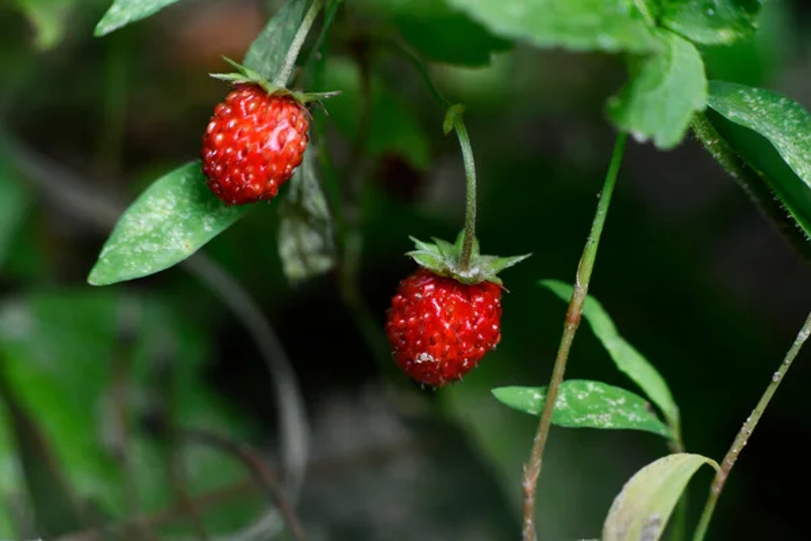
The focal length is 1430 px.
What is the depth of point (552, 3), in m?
0.116
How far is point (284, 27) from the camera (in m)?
0.140
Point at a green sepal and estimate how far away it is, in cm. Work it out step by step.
Position in the image: (269, 85)
Edge pixels: (210, 73), (337, 95)
Span in pixels = √((337 − 210)² + (95 − 73)²) = 129 px
Real span ≈ 1.2 cm
Distance = focal length × real span ÷ span in pixels = 1430 × 1.2 ÷ 129 = 13.3 cm
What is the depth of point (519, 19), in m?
0.114
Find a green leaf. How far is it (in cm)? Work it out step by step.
Position in the image: (587, 406)
Edge pixels: (492, 391), (669, 430)
Span in pixels = √((669 − 492)² + (430 − 391)²) = 181 px
Real span ≈ 1.8 cm
Distance = focal length × real span ÷ span in pixels = 1430 × 1.8 ÷ 181 = 14.2 cm
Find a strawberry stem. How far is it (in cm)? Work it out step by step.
Position in the image: (469, 184)
Edge pixels: (460, 106), (469, 268)
Span in pixels = √((469 − 460)² + (268 − 106)²) = 162 px
Real span ≈ 1.5 cm
Distance = focal length × real span ÷ span in pixels = 1430 × 1.5 ÷ 162 = 13.2 cm
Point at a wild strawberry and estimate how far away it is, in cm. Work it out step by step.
Position in the image: (446, 313)
Edge pixels: (418, 380), (475, 242)
Span in pixels = √((475 − 418)² + (380 − 242)²) = 149 px
Real span ≈ 1.5 cm
Distance = focal length × real span ÷ span in pixels = 1430 × 1.5 ÷ 149 = 14.4 cm
